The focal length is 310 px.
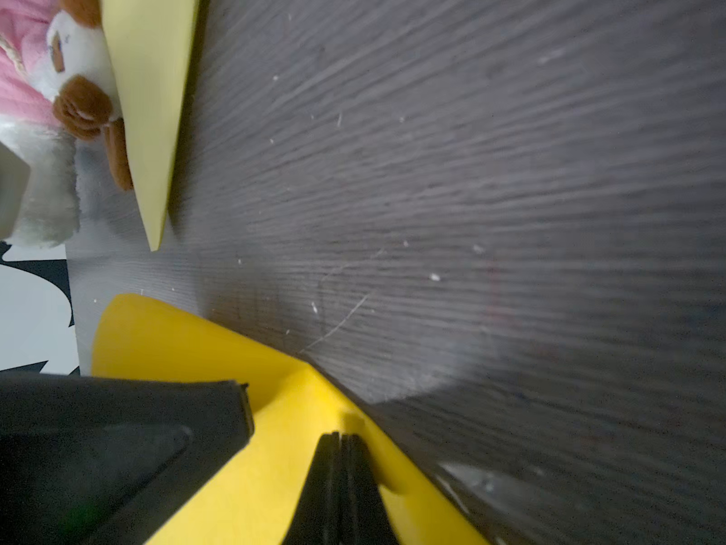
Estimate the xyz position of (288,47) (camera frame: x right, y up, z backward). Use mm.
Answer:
(-25, 69, -100)

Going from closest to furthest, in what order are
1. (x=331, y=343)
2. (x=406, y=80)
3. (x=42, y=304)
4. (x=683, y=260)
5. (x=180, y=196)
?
(x=683, y=260) < (x=406, y=80) < (x=331, y=343) < (x=180, y=196) < (x=42, y=304)

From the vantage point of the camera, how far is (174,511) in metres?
0.073

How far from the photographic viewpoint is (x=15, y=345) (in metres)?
0.486

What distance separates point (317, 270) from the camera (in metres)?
0.102

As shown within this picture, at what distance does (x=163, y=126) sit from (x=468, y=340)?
0.560ft

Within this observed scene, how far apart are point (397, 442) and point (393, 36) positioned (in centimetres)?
10.1

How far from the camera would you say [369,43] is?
8.1 centimetres

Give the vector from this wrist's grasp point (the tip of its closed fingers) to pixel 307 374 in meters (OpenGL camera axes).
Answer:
(-0.015, 0.018, -0.011)

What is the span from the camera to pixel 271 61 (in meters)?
0.106

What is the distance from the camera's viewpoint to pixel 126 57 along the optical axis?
16.0cm

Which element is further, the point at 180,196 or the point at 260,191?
the point at 180,196

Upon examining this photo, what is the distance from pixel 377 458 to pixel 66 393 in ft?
0.264

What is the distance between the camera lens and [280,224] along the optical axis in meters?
0.111

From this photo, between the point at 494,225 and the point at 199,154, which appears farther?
the point at 199,154

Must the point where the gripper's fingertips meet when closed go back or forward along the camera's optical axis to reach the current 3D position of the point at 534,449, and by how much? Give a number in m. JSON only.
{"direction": "back", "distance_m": 0.029}

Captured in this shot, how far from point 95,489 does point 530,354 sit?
0.330 ft

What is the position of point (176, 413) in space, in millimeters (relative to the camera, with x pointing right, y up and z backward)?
(-49, -35, -77)

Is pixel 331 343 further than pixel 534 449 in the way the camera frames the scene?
Yes

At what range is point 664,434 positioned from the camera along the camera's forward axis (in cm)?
5.3

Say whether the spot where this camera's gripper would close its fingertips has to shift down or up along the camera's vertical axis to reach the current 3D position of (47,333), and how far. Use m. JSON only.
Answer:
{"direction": "down", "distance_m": 0.052}

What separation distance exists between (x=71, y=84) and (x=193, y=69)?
0.088 meters

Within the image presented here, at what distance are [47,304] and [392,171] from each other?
73.0 centimetres

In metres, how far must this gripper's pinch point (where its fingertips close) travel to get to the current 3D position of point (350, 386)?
0.017

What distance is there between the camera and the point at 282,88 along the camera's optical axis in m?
0.104

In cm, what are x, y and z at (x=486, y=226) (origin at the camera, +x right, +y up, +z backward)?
(2.6, 0.9, -6.7)

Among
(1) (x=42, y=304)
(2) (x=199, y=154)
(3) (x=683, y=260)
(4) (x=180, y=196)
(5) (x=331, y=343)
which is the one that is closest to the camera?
(3) (x=683, y=260)
